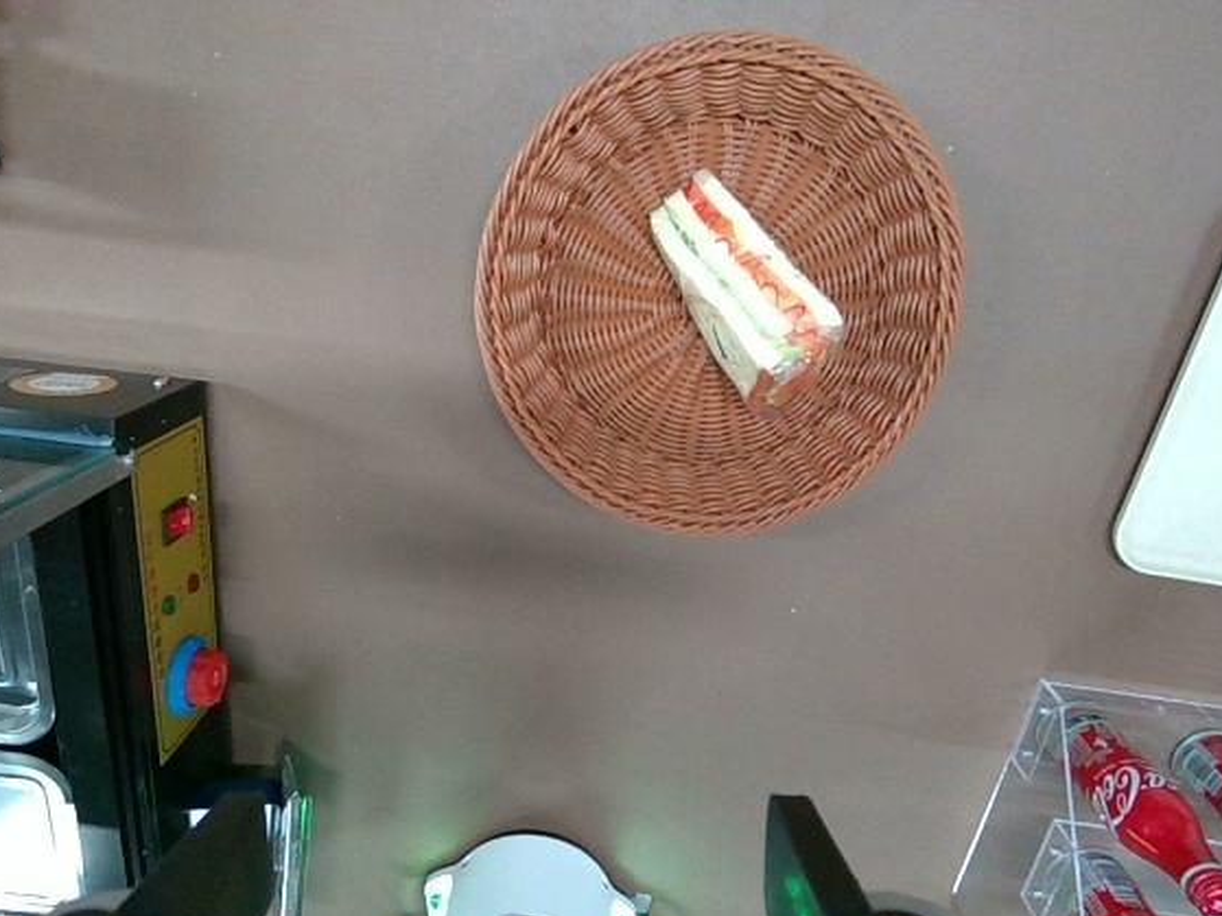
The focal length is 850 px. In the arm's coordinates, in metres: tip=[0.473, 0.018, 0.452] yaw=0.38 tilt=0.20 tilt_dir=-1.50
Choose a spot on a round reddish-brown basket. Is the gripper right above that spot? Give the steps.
Round reddish-brown basket: at (584, 374)
Going straight down, the gripper lands at: (603, 390)
Gap right in the image ≈ -0.013 m
Gap up in the image ≈ 0.011 m
Image right, in the arm's axes = (cos(yaw), sin(yaw)) = (cos(0.38), sin(0.38)) = (0.929, 0.371)
Image up, in the arm's axes = (-sin(yaw), cos(yaw)) = (-0.371, 0.929)
Move = gap right * image right + gap up * image up = -0.013 * (0.929, 0.371) + 0.011 * (-0.371, 0.929) = (-0.016, 0.005) m
Target = tip + move = (0.473, 0.018) + (-0.016, 0.005) = (0.457, 0.023) m
Distance to move = sqrt((-0.016)^2 + 0.005^2) = 0.017 m
Lined up (within 0.02 m)? 0.017 < 0.02, so yes
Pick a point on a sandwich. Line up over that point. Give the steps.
Sandwich: at (746, 298)
Going straight down, the gripper lands at: (603, 390)
Gap right in the image ≈ 0.081 m
Gap up in the image ≈ 0.067 m
Image right, in the arm's axes = (cos(yaw), sin(yaw)) = (cos(0.38), sin(0.38)) = (0.929, 0.371)
Image up, in the arm's axes = (-sin(yaw), cos(yaw)) = (-0.371, 0.929)
Move = gap right * image right + gap up * image up = 0.081 * (0.929, 0.371) + 0.067 * (-0.371, 0.929) = (0.050, 0.092) m
Target = tip + move = (0.473, 0.018) + (0.050, 0.092) = (0.523, 0.110) m
Distance to move = sqrt(0.050^2 + 0.092^2) = 0.105 m
Lined up already (within 0.02 m)? 0.105 >= 0.02, so no
